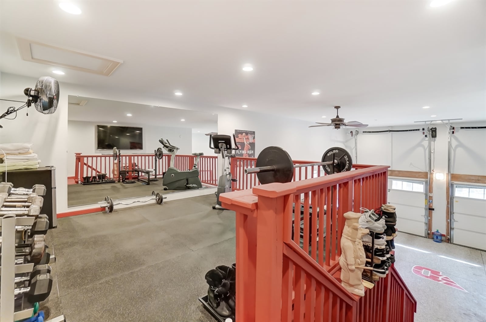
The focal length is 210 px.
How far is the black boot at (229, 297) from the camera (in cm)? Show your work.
Opposite edges: (226, 265), (232, 313)
True span ≈ 39.7 cm
Apparent span = √((232 - 226)² + (313 - 265)²) = 48 px
Depth = focal length · true span / apparent span = 210 · 39.7 / 48 = 173.7 cm
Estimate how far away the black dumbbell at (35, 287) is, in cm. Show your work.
Opposite edges: (16, 297), (51, 275)
True span ≈ 27.2 cm
Apparent span = √((51 - 16)² + (297 - 275)²) = 41 px
Depth = focal length · true span / apparent span = 210 · 27.2 / 41 = 139.3 cm
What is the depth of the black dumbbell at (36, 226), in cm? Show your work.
Opposite edges: (16, 225), (49, 221)
True span ≈ 21.4 cm
Apparent span = √((49 - 16)² + (225 - 221)²) = 33 px
Depth = focal length · true span / apparent span = 210 · 21.4 / 33 = 136.2 cm
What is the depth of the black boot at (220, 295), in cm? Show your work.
Opposite edges: (219, 265), (222, 317)
True span ≈ 41.2 cm
Apparent span = √((222 - 219)² + (317 - 265)²) = 52 px
Depth = focal length · true span / apparent span = 210 · 41.2 / 52 = 166.4 cm
